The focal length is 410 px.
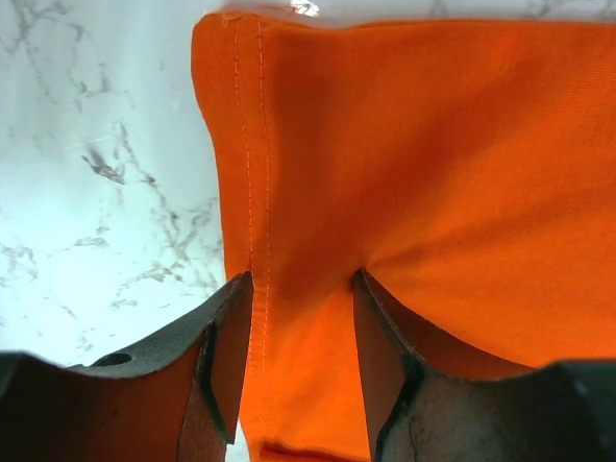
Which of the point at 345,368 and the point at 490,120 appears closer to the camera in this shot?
the point at 490,120

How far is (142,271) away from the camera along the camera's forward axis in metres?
0.172

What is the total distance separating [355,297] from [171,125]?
8.5 centimetres

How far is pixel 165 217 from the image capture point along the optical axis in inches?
6.08

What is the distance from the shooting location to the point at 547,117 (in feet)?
0.357

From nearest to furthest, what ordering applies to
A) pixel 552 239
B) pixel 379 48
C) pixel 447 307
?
pixel 379 48 → pixel 552 239 → pixel 447 307

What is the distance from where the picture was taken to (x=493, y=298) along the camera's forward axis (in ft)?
0.479

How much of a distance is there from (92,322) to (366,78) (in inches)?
6.78

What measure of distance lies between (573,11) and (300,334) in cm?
13.5

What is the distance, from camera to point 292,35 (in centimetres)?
10.9

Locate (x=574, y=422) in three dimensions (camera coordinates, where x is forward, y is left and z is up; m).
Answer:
(0.033, -0.022, -0.016)

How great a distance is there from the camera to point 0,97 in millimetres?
140

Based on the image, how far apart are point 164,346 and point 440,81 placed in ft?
0.310

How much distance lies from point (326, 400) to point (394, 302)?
0.095m

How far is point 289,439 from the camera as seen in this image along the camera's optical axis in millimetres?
208

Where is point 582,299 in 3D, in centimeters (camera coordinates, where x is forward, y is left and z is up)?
(14.0, -9.4, -2.4)

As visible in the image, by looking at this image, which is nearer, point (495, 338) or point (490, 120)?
point (490, 120)

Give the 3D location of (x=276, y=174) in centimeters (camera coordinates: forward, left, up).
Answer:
(13.2, 1.0, 1.8)

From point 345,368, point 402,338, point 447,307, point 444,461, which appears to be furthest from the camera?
point 345,368

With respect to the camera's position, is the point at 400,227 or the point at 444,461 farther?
the point at 400,227

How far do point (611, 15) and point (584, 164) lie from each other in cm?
3.8

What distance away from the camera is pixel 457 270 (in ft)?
0.466

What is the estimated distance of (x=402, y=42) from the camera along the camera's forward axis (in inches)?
4.19
